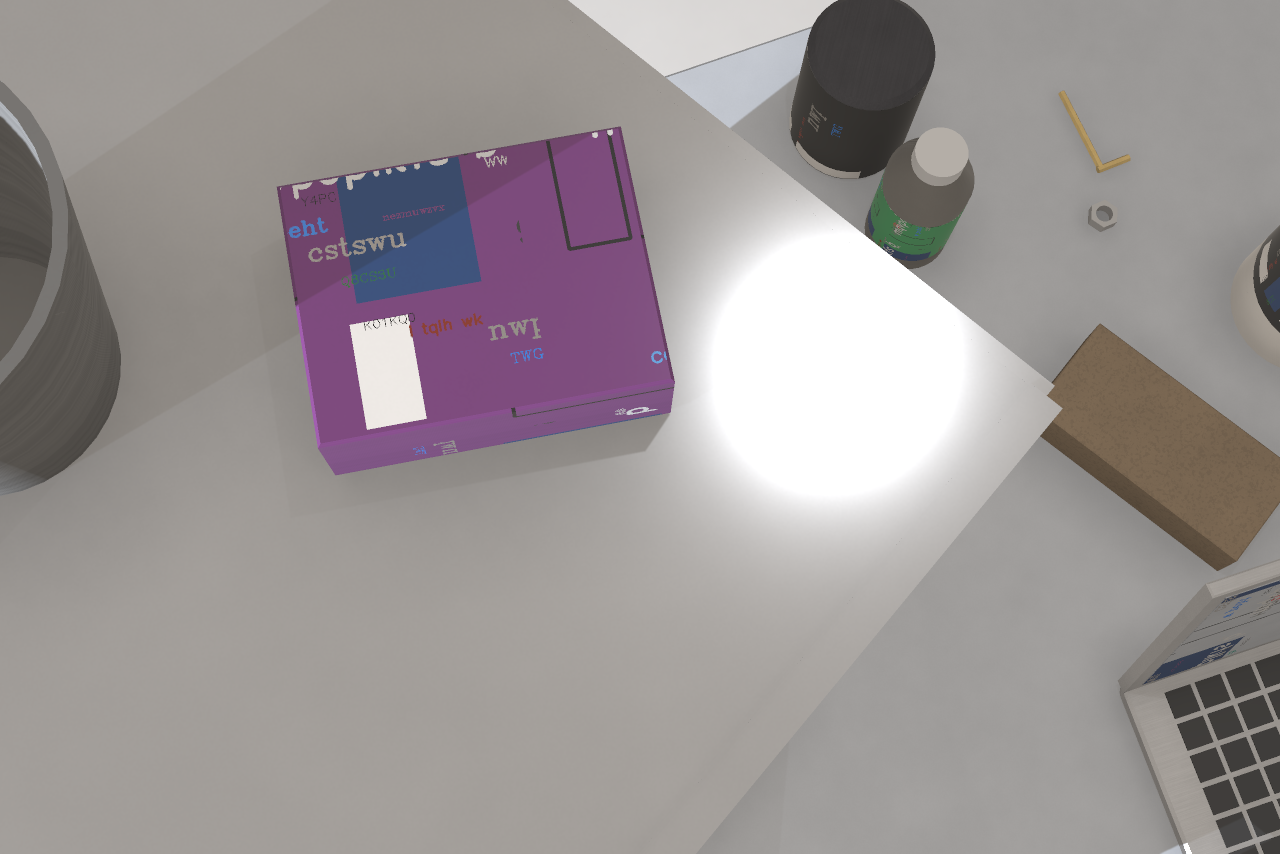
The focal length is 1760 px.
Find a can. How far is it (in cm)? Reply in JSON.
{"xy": [860, 85], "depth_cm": 100.3}
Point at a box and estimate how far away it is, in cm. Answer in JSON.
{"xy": [475, 301], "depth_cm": 40.1}
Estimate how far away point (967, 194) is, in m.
1.012
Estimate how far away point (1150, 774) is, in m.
1.018
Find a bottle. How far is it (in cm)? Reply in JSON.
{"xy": [921, 197], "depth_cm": 100.2}
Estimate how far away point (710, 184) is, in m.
0.439
